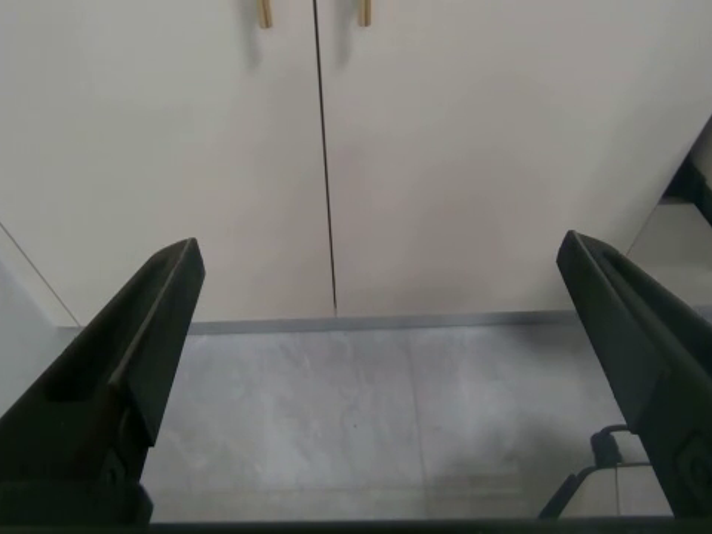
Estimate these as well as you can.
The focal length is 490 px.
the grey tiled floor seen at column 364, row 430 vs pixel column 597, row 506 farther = grey tiled floor seen at column 364, row 430
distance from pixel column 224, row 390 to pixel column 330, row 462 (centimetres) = 20
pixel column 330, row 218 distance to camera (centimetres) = 58
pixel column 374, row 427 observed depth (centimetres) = 73
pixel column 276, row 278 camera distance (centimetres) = 65
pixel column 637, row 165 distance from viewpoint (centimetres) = 55
